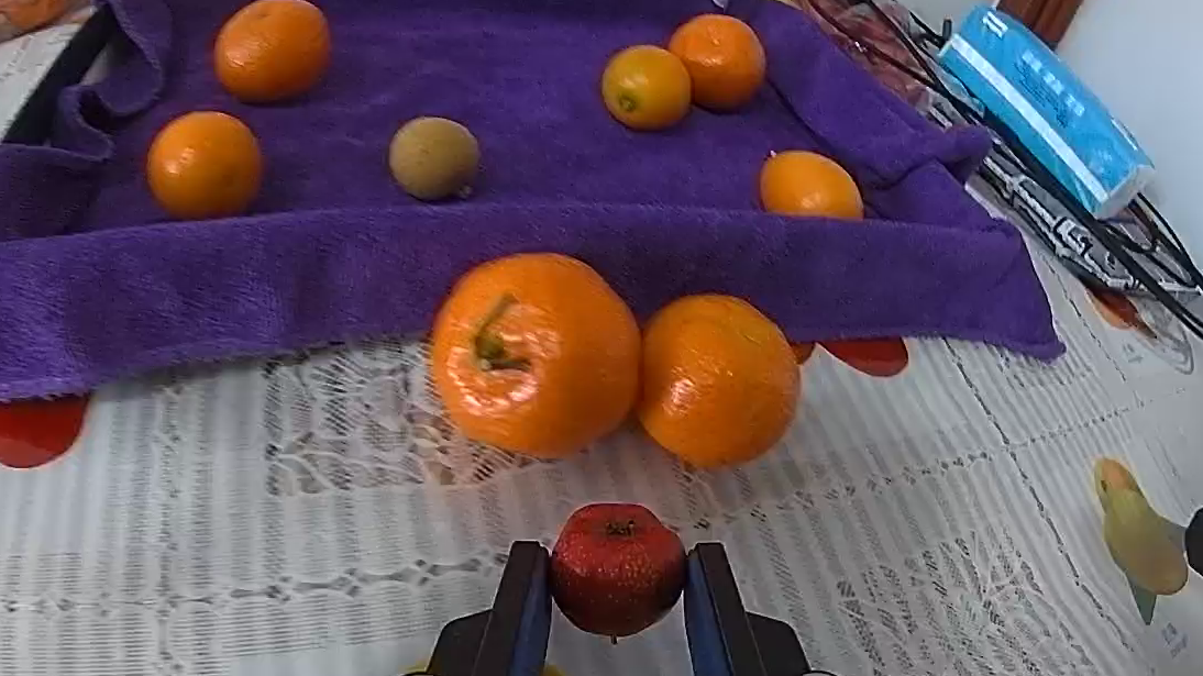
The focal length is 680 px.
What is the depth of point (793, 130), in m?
0.288
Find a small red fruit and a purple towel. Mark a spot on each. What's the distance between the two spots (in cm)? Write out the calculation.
Small red fruit: at (617, 582), depth ~ 10.7 cm
Purple towel: at (408, 254), depth ~ 13.8 cm
Gap across the image ~ 7.5 cm
Depth gap = 13.8 - 10.7 = 3.1 cm
Straight-line distance = sqrt(gap across the image**2 + depth gap**2) = sqrt(7.5**2 + 3.1**2) = 8.1 cm
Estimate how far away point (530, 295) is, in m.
0.129
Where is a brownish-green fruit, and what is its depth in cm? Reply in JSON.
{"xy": [432, 158], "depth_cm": 17.8}
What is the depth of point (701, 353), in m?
0.145
